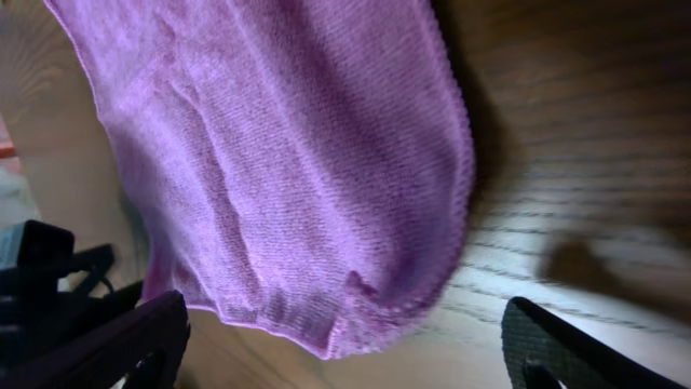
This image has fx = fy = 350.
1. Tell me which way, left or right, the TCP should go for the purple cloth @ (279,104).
Left
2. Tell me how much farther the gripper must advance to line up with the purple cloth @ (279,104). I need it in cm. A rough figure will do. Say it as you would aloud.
Six centimetres
